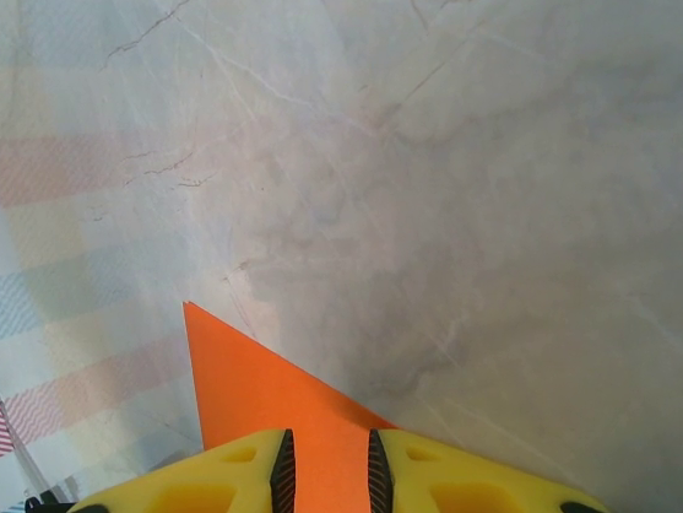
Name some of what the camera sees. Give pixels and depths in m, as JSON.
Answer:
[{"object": "sheet", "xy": [238, 374], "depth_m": 0.126}]

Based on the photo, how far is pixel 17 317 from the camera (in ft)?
1.127

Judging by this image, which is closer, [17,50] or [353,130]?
[353,130]

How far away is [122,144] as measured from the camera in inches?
5.42

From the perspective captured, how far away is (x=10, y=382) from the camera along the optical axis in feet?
1.573

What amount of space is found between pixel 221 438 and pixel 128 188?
0.081 metres

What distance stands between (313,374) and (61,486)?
0.456 meters

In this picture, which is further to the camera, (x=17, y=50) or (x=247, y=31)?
(x=17, y=50)

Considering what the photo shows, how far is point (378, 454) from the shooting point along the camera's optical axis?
8.1 centimetres

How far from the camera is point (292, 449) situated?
8.8 cm

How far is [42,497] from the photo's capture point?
0.553 metres

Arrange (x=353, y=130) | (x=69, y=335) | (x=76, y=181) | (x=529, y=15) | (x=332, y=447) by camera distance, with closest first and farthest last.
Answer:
(x=529, y=15) < (x=353, y=130) < (x=332, y=447) < (x=76, y=181) < (x=69, y=335)

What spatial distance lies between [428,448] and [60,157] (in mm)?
172

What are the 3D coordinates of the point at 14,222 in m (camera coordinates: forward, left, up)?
(0.268, 0.187, 0.019)

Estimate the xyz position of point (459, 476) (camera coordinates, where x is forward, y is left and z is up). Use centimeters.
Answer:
(6.9, -1.7, -3.2)

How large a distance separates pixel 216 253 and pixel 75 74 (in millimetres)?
83

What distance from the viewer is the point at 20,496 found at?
69.0cm

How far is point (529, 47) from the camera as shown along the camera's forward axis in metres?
0.056
